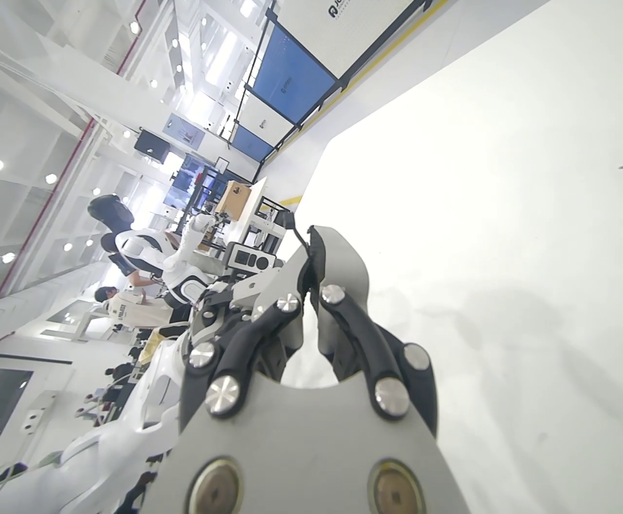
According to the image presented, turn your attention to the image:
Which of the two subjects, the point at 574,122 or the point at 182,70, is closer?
the point at 574,122

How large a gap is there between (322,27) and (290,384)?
9.816 ft

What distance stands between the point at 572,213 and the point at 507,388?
0.133 m

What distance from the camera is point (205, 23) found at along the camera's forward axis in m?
4.440

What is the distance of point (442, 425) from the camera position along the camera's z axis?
0.558 feet

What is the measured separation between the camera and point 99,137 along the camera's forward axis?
464.2cm

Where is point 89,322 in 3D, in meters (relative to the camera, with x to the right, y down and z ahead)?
(-4.534, 1.579, 4.314)

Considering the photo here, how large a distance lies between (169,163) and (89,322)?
3735 mm

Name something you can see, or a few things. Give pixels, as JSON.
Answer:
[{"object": "zip tie", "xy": [289, 222]}]

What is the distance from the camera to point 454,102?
0.296 m

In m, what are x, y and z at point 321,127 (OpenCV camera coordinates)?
(0.085, -1.447, 2.706)

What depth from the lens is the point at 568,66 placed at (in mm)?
197

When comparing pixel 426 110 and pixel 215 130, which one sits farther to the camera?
pixel 215 130

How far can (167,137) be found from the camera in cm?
472.1

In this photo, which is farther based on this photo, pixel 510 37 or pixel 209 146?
pixel 209 146

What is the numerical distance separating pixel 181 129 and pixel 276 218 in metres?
4.013

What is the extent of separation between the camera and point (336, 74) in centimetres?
256.5

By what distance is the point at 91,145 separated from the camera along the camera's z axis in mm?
4527
